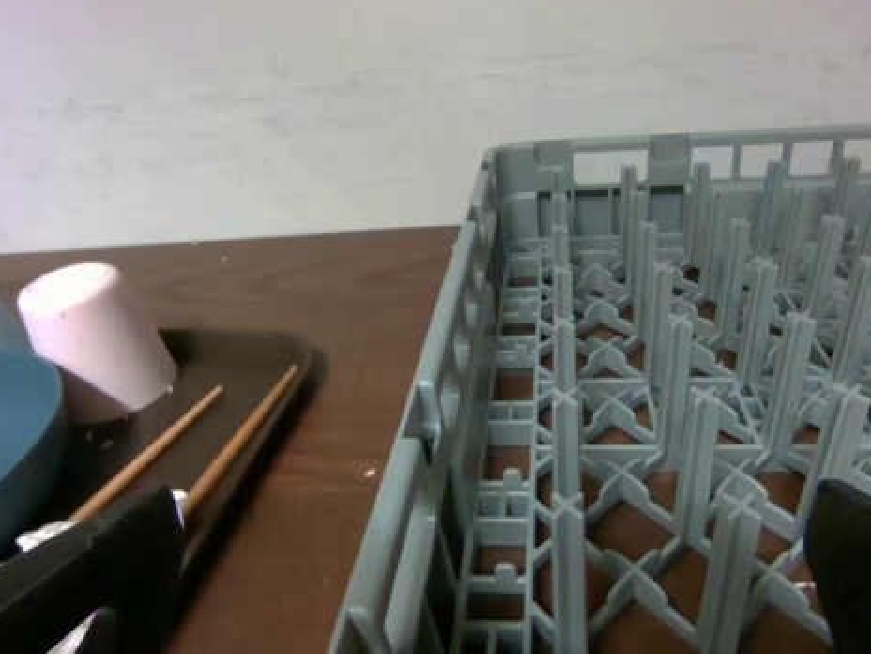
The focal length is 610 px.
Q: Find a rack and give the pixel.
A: <748, 354>
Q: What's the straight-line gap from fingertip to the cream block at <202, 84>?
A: This image doesn't seem to have a cream block in it.
